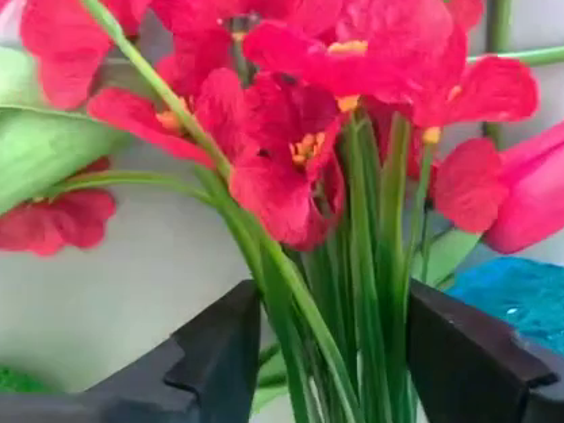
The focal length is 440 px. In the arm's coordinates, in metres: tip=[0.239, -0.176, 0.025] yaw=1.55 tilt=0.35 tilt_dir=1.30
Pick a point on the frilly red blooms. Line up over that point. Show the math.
Frilly red blooms: pixel (295, 103)
Spot straight below the gripper: (325, 305)
Offset right in the image ≈ -0.009 m
Offset up in the image ≈ 0.050 m
Image right, in the arm's axes = (cos(yaw), sin(yaw)) = (cos(1.55), sin(1.55)) = (0.021, 1.000)
Image up, in the arm's axes = (-sin(yaw), cos(yaw)) = (-1.000, 0.021)
Move = offset right * image right + offset up * image up = -0.009 * (0.021, 1.000) + 0.050 * (-1.000, 0.021) = (-0.050, -0.008) m
Goal = tip + move = (0.239, -0.176) + (-0.050, -0.008) = (0.189, -0.184) m
Distance to move = sqrt((-0.050)^2 + (-0.008)^2) = 0.051 m
Already lined up (within 0.02 m)? 0.051 >= 0.02, so no
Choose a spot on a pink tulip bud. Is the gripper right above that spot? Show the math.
Pink tulip bud: pixel (559, 170)
Spot straight below the gripper: (325, 305)
Offset right in the image ≈ 0.061 m
Offset up in the image ≈ 0.029 m
Image right, in the arm's axes = (cos(yaw), sin(yaw)) = (cos(1.55), sin(1.55)) = (0.021, 1.000)
Image up, in the arm's axes = (-sin(yaw), cos(yaw)) = (-1.000, 0.021)
Move = offset right * image right + offset up * image up = 0.061 * (0.021, 1.000) + 0.029 * (-1.000, 0.021) = (-0.028, 0.062) m
Goal = tip + move = (0.239, -0.176) + (-0.028, 0.062) = (0.211, -0.114) m
Distance to move = sqrt((-0.028)^2 + 0.062^2) = 0.068 m
Lined up (within 0.02 m)? 0.068 >= 0.02, so no
